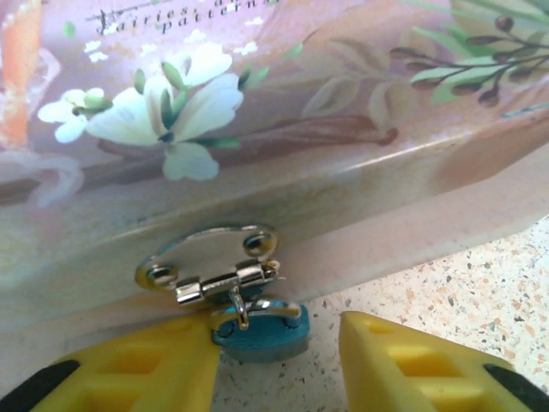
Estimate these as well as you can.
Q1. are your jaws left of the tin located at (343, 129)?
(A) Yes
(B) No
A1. A

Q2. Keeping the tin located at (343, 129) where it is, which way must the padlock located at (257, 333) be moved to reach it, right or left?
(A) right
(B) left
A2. A

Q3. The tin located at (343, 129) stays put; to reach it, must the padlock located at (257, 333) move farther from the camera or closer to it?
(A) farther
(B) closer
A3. B

